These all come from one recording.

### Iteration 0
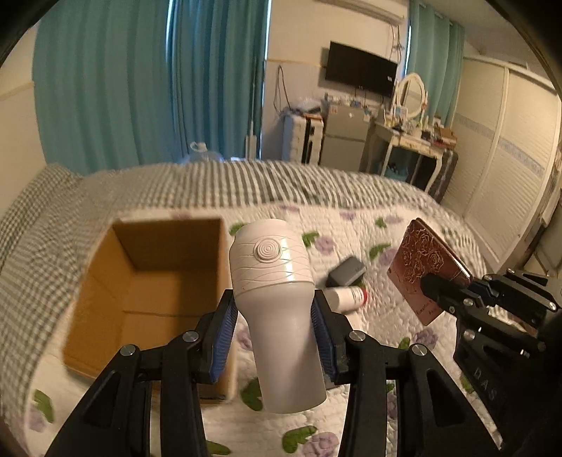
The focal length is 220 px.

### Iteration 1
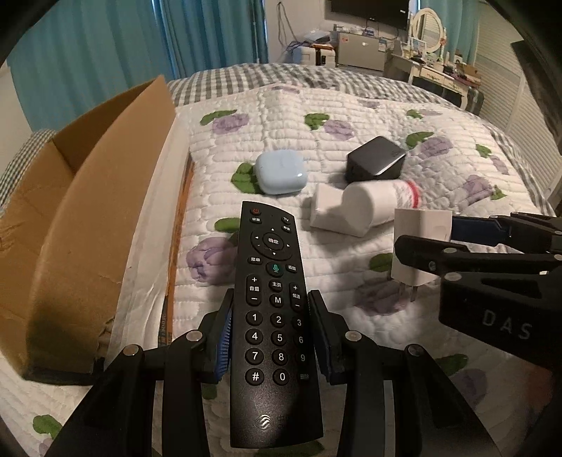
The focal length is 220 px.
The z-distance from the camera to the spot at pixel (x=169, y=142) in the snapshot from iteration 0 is 1.794 m.
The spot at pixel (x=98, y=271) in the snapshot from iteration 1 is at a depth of 0.067 m.
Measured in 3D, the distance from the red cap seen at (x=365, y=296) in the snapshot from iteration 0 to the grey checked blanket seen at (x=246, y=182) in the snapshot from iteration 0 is 0.349 m.
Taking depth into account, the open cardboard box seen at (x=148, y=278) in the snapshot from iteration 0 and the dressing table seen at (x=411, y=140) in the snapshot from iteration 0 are 2.136 m apart.
